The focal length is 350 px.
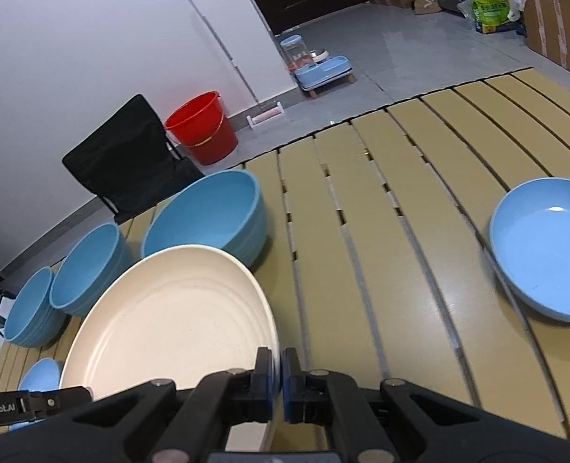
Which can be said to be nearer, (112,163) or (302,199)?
(302,199)

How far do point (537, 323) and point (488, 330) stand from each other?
4.2cm

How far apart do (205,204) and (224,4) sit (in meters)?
1.515

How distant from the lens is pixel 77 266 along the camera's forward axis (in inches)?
18.48

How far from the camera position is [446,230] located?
0.299m

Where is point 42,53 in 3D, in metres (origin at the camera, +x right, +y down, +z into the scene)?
(-1.321, -1.048, 1.404)

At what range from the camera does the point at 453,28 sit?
1903 mm

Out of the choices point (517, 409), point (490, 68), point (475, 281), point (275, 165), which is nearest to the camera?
point (517, 409)

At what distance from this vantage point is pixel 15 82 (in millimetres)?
1464

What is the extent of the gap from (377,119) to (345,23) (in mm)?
3000

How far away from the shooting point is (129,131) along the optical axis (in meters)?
1.066

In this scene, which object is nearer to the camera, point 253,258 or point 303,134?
point 253,258

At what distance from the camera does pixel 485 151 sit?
344 mm

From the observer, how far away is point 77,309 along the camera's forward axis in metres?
0.379

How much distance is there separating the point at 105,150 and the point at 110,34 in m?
0.914

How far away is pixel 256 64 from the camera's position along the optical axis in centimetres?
167.1

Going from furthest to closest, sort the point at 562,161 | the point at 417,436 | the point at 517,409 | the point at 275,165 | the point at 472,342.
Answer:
the point at 275,165 → the point at 562,161 → the point at 472,342 → the point at 517,409 → the point at 417,436

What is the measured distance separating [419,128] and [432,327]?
28.2 cm

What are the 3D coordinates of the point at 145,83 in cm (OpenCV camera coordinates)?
(-74.0, -82.3, 166.2)

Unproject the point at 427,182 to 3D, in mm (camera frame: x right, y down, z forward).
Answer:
(152, -56, 350)

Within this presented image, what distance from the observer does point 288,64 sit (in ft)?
5.720

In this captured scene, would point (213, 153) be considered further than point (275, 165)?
Yes

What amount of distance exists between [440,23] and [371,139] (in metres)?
2.392
